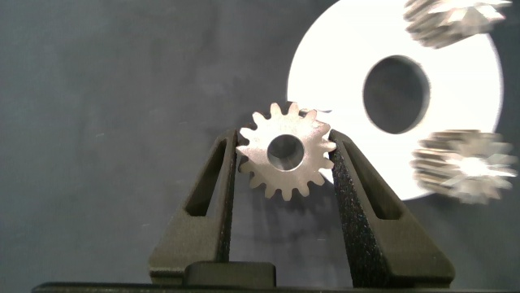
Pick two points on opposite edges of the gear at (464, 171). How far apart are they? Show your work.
Real size: about 4.3 cm
Edge pixels: (464, 130), (464, 202)
Size in the image = 202 - 130 = 72 px
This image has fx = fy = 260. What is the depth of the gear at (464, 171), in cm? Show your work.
Depth = focal length * real size / size in the image = 260 * 4.3 / 72 = 15.5 cm
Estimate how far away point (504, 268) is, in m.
0.19
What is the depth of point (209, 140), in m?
0.17
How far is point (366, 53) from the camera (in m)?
0.17
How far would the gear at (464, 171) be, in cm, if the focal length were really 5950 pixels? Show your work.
Depth = focal length * real size / size in the image = 5950 * 4.3 / 72 = 355.3 cm
